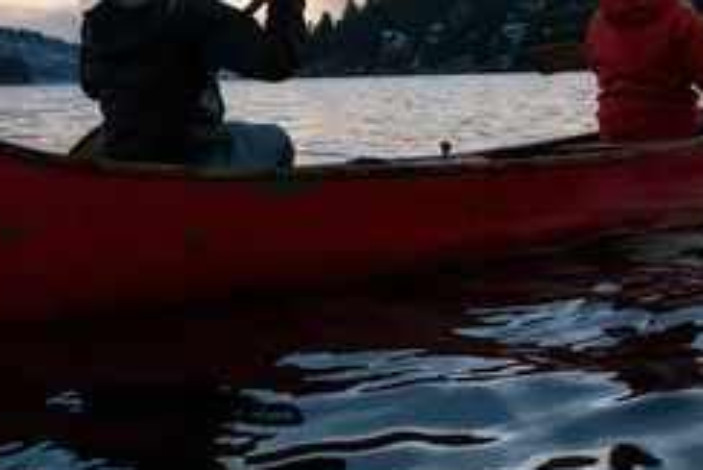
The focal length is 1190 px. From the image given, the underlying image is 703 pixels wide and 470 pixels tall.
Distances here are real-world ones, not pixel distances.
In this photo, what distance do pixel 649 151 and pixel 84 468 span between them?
5.88 m

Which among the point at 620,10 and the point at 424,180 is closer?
the point at 424,180

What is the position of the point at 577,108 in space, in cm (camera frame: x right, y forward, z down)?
(699, 3737, -397)

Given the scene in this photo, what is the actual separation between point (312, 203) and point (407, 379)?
1919 millimetres

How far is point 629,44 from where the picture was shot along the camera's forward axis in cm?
941

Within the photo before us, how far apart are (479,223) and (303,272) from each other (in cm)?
139

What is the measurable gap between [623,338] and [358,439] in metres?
1.97

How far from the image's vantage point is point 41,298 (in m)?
6.08

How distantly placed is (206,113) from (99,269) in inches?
47.1

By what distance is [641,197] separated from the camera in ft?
29.2

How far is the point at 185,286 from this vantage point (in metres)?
6.46

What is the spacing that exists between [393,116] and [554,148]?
2600 cm

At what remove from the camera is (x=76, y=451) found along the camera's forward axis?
4.16 m

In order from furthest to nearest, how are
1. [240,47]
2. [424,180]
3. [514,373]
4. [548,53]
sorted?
[548,53]
[424,180]
[240,47]
[514,373]

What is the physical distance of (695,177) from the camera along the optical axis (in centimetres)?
943

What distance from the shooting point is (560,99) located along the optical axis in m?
47.3

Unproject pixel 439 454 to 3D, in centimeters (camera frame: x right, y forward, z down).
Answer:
(29, 411, 72)

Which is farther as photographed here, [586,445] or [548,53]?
[548,53]

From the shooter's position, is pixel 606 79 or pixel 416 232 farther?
pixel 606 79

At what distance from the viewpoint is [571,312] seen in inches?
253

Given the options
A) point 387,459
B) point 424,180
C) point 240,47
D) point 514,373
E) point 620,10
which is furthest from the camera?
point 620,10

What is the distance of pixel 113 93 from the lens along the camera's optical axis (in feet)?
21.9

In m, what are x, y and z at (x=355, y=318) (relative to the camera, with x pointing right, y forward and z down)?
(0.02, 6.39, 0.43)
